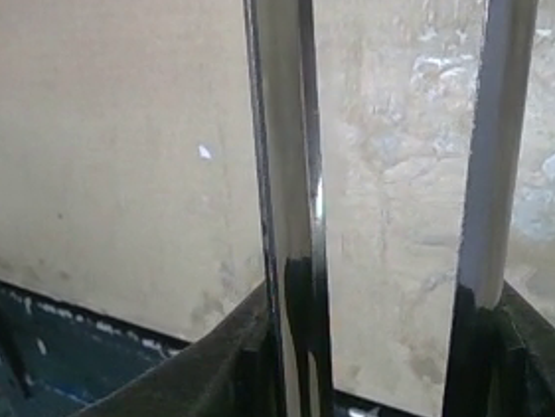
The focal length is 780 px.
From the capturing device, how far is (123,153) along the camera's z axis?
31.9cm

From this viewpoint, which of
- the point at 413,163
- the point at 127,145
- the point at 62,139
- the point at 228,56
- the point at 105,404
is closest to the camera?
the point at 105,404

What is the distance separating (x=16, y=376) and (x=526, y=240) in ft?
1.281

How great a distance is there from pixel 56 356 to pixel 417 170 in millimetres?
311

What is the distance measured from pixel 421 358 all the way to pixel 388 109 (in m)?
0.089

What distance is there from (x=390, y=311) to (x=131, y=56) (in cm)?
12.8

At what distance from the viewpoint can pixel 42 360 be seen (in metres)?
0.481

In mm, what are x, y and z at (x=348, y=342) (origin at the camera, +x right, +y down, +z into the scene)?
(26, 48, 277)

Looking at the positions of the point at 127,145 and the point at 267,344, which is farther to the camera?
the point at 127,145

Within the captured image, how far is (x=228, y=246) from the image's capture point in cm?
30.0

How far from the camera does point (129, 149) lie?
31.4cm

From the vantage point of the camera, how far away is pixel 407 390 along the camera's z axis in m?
0.267

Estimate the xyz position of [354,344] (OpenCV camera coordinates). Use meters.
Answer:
(0.028, 0.048, 0.276)

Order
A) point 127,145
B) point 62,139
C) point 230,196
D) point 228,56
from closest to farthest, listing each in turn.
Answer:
point 228,56
point 230,196
point 127,145
point 62,139

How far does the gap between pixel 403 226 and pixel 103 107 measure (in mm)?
140

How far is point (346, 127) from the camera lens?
228 millimetres

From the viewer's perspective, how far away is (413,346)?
25.3cm

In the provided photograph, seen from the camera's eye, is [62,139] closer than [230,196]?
No

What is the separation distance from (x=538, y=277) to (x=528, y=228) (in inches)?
0.61

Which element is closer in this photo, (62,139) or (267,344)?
(267,344)

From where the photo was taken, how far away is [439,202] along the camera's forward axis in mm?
217

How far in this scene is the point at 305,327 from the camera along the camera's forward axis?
10.3 cm

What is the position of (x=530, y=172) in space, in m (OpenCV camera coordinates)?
(0.064, -0.009, 0.191)
